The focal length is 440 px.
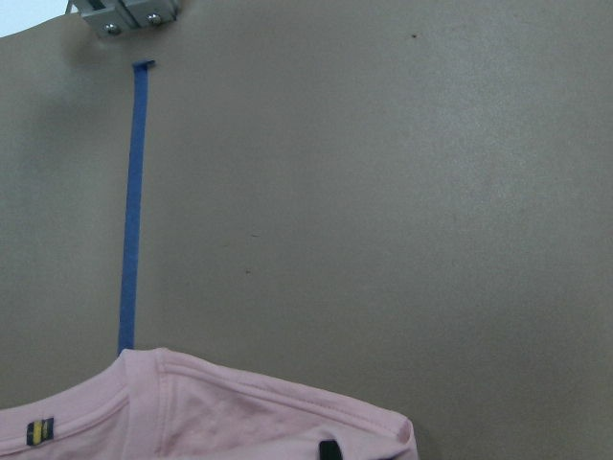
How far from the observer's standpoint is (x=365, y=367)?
22.3cm

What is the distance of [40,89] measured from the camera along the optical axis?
1.077 feet

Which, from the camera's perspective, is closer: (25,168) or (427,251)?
(427,251)

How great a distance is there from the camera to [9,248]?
0.953 ft

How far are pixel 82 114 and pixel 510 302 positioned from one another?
0.981 feet

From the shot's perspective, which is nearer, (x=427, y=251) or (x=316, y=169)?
(x=427, y=251)

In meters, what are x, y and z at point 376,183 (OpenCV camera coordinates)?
(0.039, -0.026, 0.252)

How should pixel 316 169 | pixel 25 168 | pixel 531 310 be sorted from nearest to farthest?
pixel 531 310 < pixel 316 169 < pixel 25 168

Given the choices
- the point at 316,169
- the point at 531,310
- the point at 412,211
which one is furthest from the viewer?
the point at 316,169

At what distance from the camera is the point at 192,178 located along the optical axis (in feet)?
0.91

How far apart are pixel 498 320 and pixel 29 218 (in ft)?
0.97

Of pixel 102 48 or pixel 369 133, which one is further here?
pixel 102 48

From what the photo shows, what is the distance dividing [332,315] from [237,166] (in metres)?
0.11

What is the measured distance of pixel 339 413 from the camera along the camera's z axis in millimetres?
218

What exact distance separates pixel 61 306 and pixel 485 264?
0.808 feet

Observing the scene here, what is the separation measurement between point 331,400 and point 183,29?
26.7cm

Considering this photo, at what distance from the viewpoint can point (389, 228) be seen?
24.3cm

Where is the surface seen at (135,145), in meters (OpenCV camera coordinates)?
(-0.115, -0.056, 0.295)

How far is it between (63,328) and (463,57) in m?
0.29

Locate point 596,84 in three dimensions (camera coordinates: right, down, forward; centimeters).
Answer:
(16.0, -8.0, 24.4)

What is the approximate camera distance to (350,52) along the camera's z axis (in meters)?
0.28

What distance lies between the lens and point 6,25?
360 millimetres

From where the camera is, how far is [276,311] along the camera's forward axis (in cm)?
24.2
